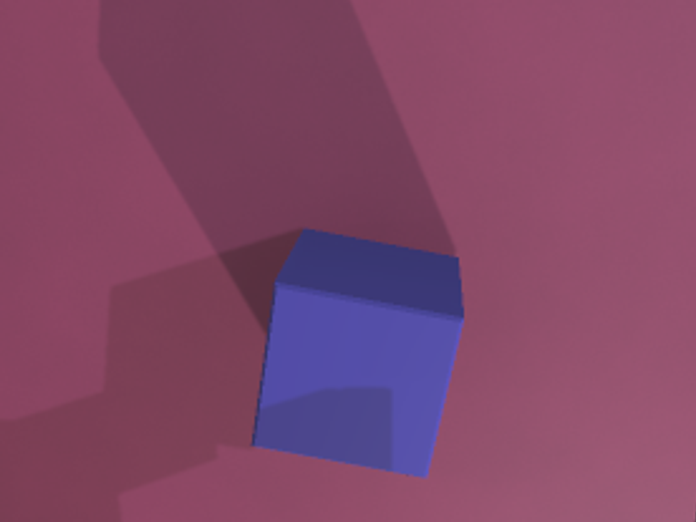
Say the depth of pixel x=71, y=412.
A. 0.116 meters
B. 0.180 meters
B
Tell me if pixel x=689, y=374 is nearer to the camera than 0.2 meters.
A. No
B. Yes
B
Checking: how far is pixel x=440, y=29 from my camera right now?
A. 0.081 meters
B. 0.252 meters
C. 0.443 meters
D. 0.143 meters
D
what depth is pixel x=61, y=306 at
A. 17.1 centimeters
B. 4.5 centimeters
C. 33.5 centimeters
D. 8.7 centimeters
A
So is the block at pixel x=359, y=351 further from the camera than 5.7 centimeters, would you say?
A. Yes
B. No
A
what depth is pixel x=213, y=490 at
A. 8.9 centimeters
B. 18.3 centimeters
B
